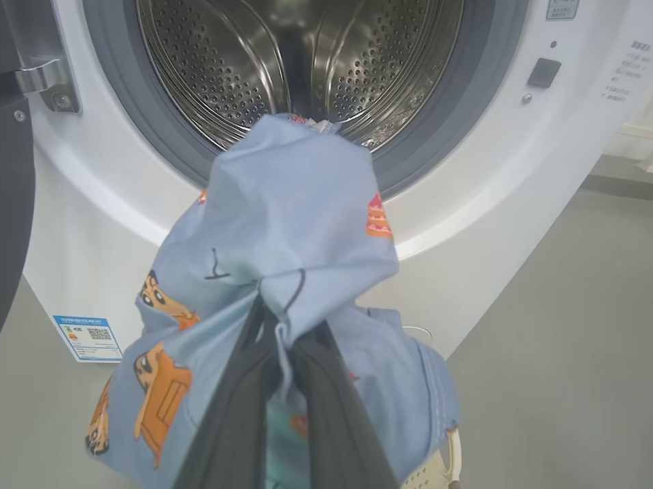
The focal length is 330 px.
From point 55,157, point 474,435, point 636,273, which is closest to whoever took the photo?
point 55,157

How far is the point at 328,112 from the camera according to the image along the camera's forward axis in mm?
663

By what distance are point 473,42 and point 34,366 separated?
0.699 metres

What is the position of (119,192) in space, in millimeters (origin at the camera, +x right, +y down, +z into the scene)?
(-207, -53, 316)

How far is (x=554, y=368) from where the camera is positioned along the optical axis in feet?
2.178

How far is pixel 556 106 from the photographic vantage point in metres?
0.324

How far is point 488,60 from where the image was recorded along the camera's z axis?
294mm

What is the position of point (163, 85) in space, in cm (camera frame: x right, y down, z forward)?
(-16.9, -16.6, 33.5)

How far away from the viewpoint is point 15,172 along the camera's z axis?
0.216 meters

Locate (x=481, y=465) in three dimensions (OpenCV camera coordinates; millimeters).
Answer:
(231, 330, 495)

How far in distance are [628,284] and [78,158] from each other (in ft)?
4.070

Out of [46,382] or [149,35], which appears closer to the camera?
[149,35]

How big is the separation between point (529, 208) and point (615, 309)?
68.9cm

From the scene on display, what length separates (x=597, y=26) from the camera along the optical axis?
11.19 inches

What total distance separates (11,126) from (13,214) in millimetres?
62

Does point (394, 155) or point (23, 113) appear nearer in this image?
point (23, 113)

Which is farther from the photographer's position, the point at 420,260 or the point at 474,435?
the point at 474,435

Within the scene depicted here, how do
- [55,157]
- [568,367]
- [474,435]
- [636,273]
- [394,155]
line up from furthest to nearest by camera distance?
1. [636,273]
2. [568,367]
3. [474,435]
4. [394,155]
5. [55,157]

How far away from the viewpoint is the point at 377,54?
0.622 meters

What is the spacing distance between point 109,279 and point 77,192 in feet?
0.384

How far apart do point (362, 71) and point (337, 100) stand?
6.6 centimetres

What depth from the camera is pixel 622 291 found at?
907 millimetres

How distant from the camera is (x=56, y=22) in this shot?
22.6cm
